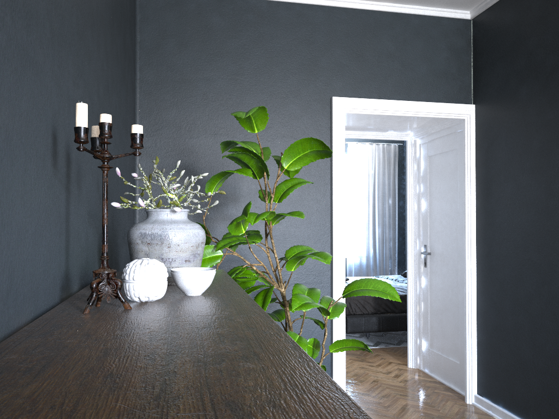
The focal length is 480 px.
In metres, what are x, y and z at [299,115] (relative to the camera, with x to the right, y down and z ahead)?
(0.15, -0.72, 3.46)

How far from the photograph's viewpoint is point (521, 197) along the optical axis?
3.19 metres

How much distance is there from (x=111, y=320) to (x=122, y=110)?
1.82 metres

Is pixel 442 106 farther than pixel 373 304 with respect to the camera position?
No

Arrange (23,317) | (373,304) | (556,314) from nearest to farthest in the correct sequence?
(23,317)
(556,314)
(373,304)

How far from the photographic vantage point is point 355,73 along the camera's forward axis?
3.55 m

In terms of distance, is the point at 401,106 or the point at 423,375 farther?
the point at 423,375

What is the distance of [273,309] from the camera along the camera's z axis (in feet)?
11.1

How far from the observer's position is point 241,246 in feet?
11.0

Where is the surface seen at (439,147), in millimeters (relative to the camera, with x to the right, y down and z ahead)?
(1403, -617, 4252)

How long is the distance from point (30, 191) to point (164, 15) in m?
2.67

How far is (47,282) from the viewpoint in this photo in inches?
43.1

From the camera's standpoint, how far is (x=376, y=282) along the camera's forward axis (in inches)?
87.5

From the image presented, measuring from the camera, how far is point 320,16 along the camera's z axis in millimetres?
3499

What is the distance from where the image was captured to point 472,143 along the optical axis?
3690 mm

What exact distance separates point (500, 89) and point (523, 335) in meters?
1.69

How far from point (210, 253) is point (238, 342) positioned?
1.51 meters

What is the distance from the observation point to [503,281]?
133 inches

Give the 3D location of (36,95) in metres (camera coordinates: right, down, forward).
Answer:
(-0.50, -0.25, 1.00)

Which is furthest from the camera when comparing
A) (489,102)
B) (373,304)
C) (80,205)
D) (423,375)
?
(373,304)

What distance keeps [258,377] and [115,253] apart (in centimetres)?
183

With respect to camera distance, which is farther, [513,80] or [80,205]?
[513,80]

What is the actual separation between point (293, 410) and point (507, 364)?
334 centimetres
